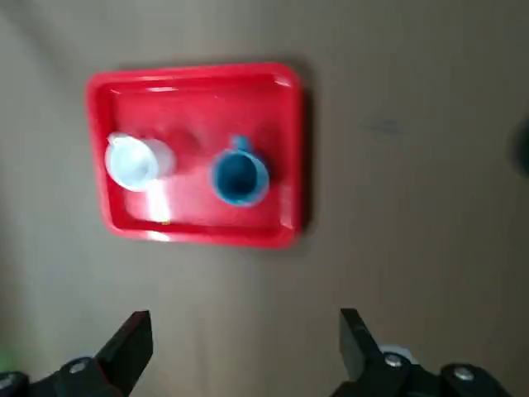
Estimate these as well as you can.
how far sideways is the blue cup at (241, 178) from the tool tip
Roughly 2.9 centimeters to the left.

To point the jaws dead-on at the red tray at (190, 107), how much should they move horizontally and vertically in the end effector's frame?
Shift 10.8 centimeters to the left and 15.6 centimeters up.

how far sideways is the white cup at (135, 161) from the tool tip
Roughly 18.9 centimeters to the left.

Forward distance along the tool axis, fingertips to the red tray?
35.4 centimeters.

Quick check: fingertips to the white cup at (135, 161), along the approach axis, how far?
About 33.5 centimeters.

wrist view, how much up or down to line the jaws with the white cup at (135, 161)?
Move 7.4 centimeters up.

